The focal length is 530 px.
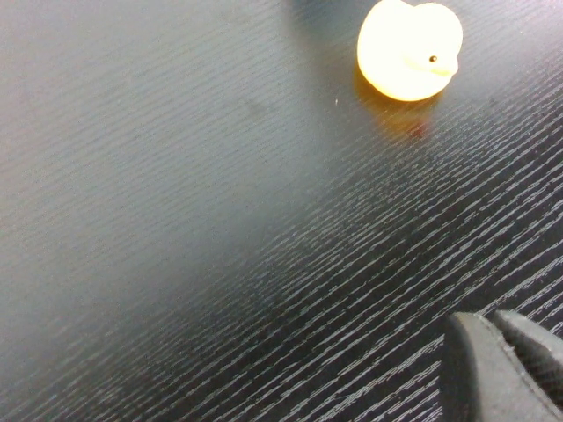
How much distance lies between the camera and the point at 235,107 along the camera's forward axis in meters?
0.276

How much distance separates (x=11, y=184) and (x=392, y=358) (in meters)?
0.194

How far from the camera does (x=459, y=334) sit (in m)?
0.105

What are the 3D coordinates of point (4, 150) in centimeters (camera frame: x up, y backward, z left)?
(3.2, -26.7, 13.8)

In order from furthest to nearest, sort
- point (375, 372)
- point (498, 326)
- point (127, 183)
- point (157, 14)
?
point (157, 14) → point (127, 183) → point (375, 372) → point (498, 326)

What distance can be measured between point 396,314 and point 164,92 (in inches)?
6.36

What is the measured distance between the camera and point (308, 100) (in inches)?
10.92

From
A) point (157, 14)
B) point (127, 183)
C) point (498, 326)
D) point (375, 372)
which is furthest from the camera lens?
point (157, 14)

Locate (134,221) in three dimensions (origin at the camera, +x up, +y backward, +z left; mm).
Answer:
(-2, -251, 70)

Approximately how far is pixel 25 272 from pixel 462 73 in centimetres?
23.6

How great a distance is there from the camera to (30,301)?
23.5 centimetres

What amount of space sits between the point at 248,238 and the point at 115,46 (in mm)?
136

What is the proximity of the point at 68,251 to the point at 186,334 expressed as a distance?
68 mm

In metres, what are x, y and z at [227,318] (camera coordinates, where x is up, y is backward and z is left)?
(-0.044, -0.231, 0.024)

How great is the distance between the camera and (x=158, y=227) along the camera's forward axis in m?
0.249

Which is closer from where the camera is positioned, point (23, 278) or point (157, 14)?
point (23, 278)

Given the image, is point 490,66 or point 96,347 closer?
point 96,347

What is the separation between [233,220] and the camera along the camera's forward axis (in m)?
0.250

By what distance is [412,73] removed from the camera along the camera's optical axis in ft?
0.826

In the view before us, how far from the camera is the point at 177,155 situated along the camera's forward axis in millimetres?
265

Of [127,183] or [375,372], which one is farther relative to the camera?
[127,183]

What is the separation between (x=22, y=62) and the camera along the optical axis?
289 mm
